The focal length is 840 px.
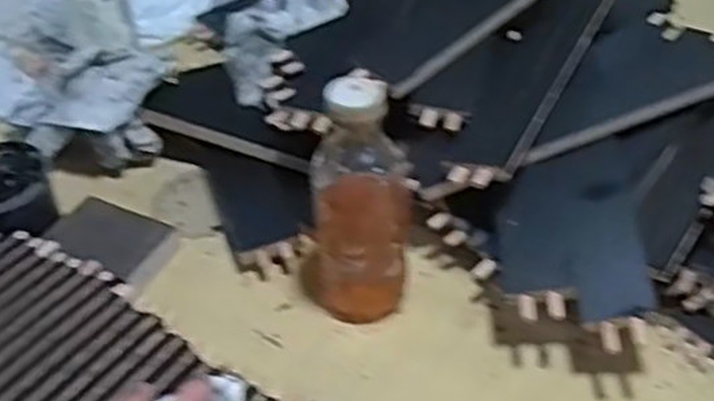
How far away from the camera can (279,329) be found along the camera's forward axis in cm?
69.4

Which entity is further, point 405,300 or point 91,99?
point 91,99

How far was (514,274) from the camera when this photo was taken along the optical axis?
24.92 inches

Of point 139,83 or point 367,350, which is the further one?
point 139,83

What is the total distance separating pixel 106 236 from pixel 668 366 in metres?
0.483

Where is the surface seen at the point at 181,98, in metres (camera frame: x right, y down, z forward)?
(-0.176, -0.105, 0.872)

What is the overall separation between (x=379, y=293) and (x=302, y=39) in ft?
0.885

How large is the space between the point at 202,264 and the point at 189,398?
25.7 cm

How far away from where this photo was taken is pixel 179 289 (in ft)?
2.334

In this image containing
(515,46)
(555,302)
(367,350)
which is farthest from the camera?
(515,46)

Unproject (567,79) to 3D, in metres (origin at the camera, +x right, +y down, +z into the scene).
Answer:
(0.186, -0.107, 0.724)

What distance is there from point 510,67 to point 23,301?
1.453 feet

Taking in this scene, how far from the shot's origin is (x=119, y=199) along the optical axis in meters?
0.808

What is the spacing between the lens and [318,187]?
622mm

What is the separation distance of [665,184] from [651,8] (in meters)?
0.241

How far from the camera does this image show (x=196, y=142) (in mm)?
835

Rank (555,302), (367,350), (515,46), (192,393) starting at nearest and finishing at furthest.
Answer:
(192,393) → (555,302) → (367,350) → (515,46)

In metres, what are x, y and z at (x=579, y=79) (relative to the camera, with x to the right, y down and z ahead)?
(0.199, -0.108, 0.728)

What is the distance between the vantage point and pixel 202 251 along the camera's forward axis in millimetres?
759

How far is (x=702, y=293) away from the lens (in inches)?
25.69

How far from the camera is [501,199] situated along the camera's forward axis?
0.688 metres

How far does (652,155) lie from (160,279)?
429mm

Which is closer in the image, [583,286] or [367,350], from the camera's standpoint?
[583,286]
